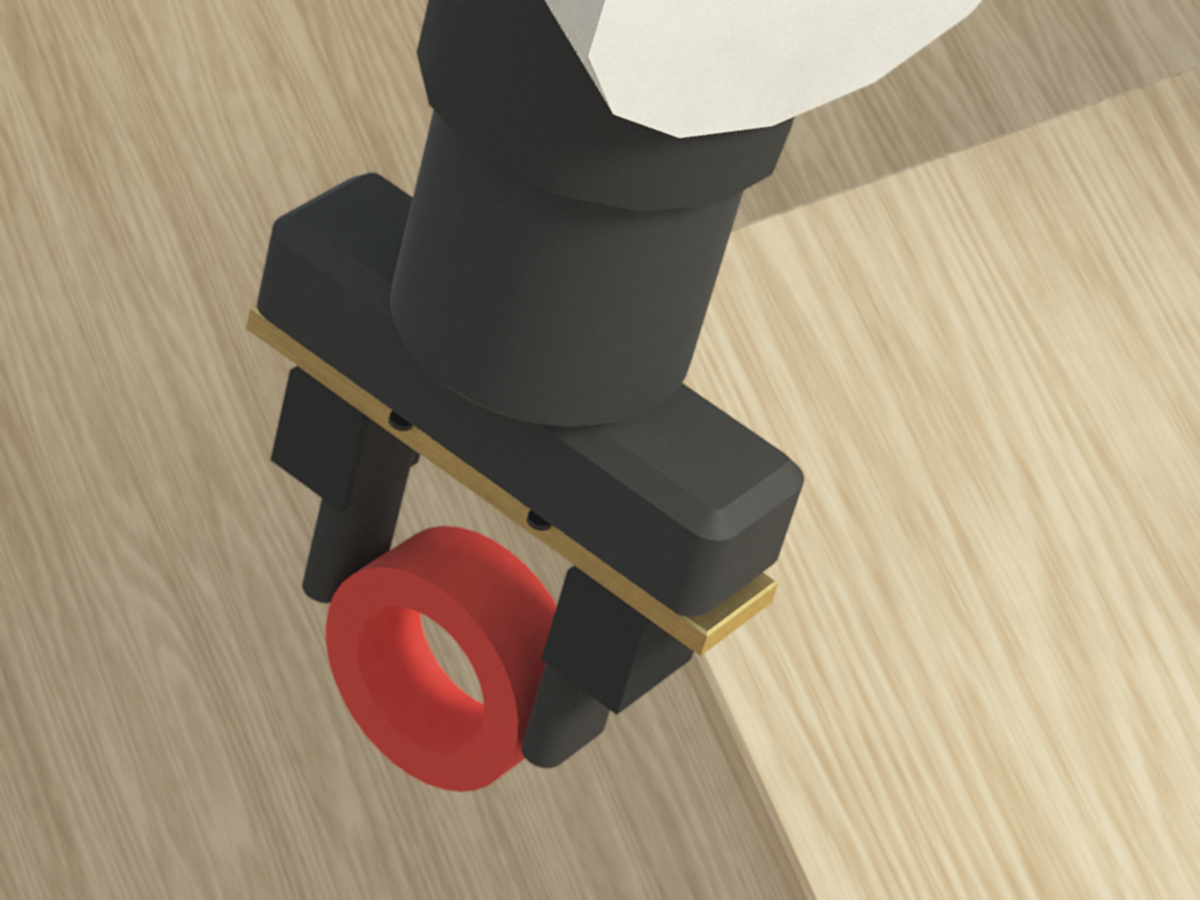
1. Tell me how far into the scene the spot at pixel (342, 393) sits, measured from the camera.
roughly 0.71 m
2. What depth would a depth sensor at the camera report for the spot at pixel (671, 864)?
roughly 1.88 m
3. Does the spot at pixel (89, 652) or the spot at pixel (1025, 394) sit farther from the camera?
the spot at pixel (89, 652)
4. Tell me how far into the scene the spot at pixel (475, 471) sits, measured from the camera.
roughly 0.70 m
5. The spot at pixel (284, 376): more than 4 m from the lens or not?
no
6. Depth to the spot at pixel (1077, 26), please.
roughly 2.11 m
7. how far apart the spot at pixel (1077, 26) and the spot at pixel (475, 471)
roughly 1.46 m
